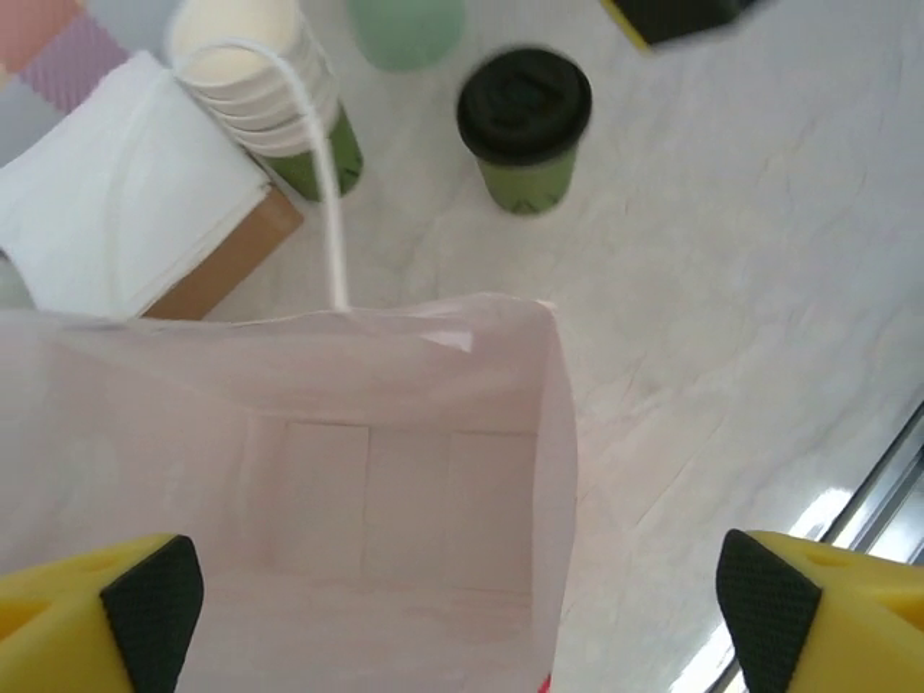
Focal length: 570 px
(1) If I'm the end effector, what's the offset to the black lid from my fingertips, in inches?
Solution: Right by 1.8 inches, up by 2.2 inches and forward by 12.7 inches
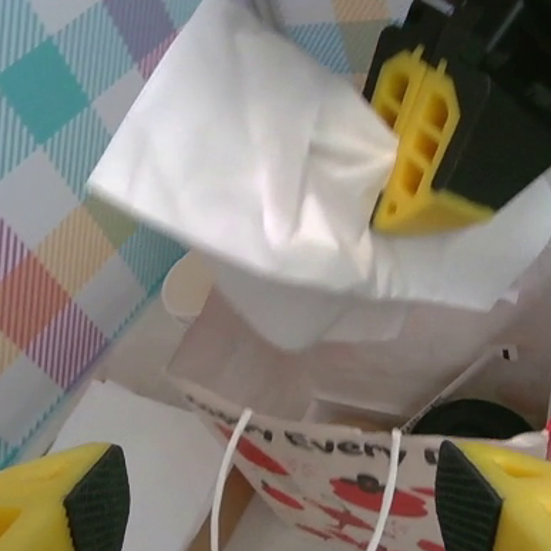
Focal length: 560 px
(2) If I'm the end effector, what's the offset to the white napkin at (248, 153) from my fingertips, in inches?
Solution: Left by 0.4 inches, up by 1.1 inches and forward by 3.9 inches
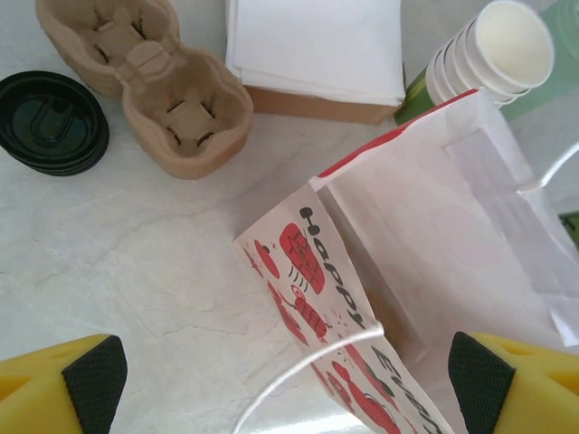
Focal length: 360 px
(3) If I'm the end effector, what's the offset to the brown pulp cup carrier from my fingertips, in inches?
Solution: Left by 3.9 inches, up by 0.6 inches and forward by 12.2 inches
